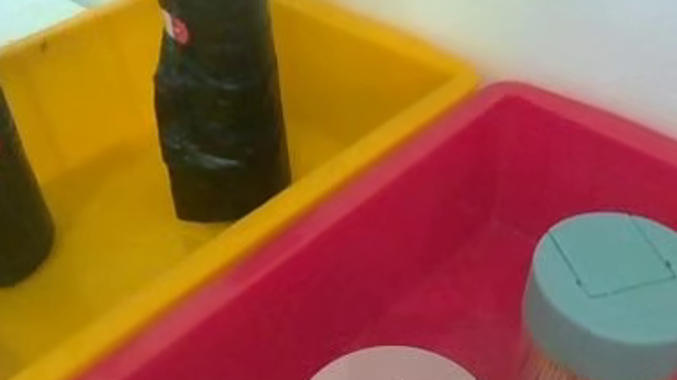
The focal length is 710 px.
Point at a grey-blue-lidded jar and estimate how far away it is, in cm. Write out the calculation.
Pixel: (622, 290)
Edge pixels: (524, 302), (675, 378)
Span in pixels = sqrt((675 - 524)**2 + (378 - 302)**2) = 169 px
True span ~ 4.4 cm
Distance from the camera = focal length * true span / span in pixels = 710 * 4.4 / 169 = 18.5 cm
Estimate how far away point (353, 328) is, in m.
0.266
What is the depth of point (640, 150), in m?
0.251
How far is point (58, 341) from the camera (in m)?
0.274
